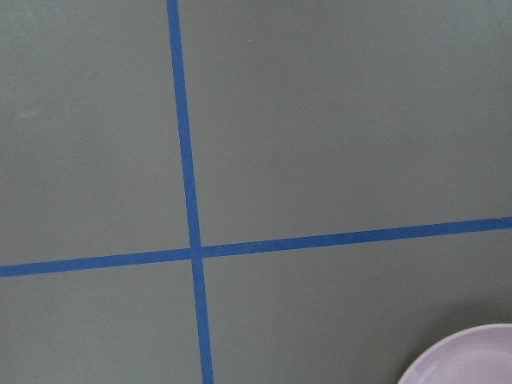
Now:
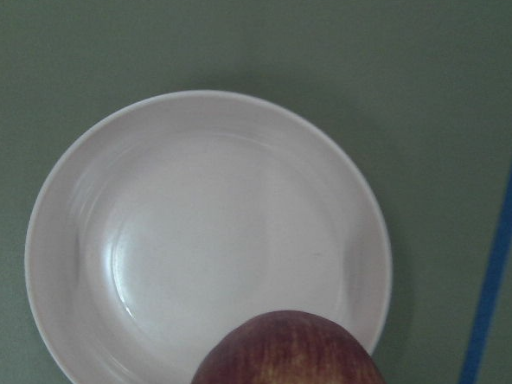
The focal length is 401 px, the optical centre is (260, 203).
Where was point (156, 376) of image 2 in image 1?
out of view
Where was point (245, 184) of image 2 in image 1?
[498, 367]
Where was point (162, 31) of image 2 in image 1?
[424, 282]
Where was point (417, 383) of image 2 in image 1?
out of view
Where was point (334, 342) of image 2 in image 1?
out of view
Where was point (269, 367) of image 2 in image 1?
out of view
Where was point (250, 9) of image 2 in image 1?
[476, 260]
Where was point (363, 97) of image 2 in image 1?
out of view
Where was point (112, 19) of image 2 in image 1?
[392, 280]
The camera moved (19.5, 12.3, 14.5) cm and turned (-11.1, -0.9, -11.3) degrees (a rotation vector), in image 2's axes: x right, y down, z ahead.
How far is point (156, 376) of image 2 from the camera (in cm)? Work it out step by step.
Match in image 1: out of view, so can't triangulate
Estimated depth: about 23.8 cm
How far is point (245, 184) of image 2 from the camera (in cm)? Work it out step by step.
Match in image 1: (498, 367)
Lens distortion: small
Without the rotation = (498, 367) rotated by (11.1, 0.9, 11.3) degrees = (463, 324)
Shift in x = 463 - 245 = 218 px
Pixels from centre = 463 - 260 = 203 px
Depth = (focal length * move right - pixels from centre * move ahead) / shift = (401 * 19.5 - 203 * 14.5) / 218 = (7819.5 - 2943.5) / 218 = 4876 / 218 = 22.4 cm
